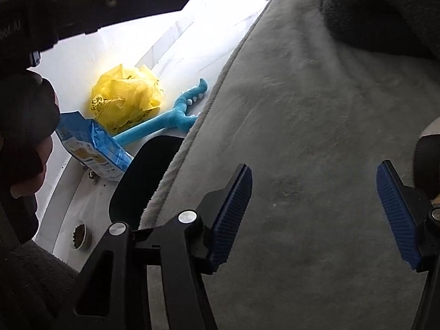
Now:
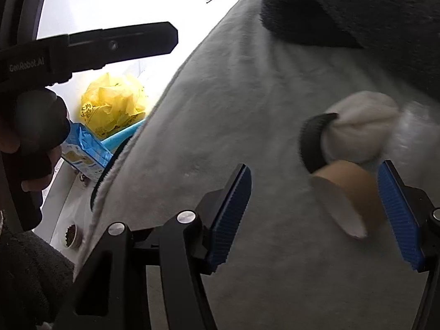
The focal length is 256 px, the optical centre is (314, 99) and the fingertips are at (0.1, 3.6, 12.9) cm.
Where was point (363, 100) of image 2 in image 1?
out of view
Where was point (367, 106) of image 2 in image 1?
out of view
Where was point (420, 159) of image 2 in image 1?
out of view
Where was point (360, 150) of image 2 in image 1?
out of view
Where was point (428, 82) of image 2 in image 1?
out of view
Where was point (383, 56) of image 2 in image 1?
out of view
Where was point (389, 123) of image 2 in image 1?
out of view
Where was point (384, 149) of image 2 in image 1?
out of view
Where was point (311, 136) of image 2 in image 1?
[427, 161]
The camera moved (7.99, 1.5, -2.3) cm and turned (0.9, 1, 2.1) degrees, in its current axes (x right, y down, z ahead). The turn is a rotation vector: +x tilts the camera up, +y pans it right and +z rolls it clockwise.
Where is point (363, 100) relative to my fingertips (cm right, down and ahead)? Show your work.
In image 1: out of view, so can't triangulate
Depth ≈ 20.2 cm
Right of the camera = (x - centre x) · depth / focal length = (363 - 314) · 20.2 / 256 = 3.9 cm
Down from the camera = (y - centre y) · depth / focal length = (100 - 99) · 20.2 / 256 = 0.1 cm
Offset = (right, down, depth) - fingertips = (3.9, 0.1, 20.2) - (0.1, 3.6, 12.9) = (3.8, -3.5, 7.3) cm
Between the fingers? no
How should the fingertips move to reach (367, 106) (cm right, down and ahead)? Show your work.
In image 1: out of view, so can't triangulate
Depth ≈ 19.3 cm
Right of the camera = (x - centre x) · depth / focal length = (367 - 314) · 19.3 / 256 = 4.0 cm
Down from the camera = (y - centre y) · depth / focal length = (106 - 99) · 19.3 / 256 = 0.5 cm
Offset = (right, down, depth) - fingertips = (4.0, 0.5, 19.3) - (0.1, 3.6, 12.9) = (3.9, -3.1, 6.4) cm
Between the fingers? no
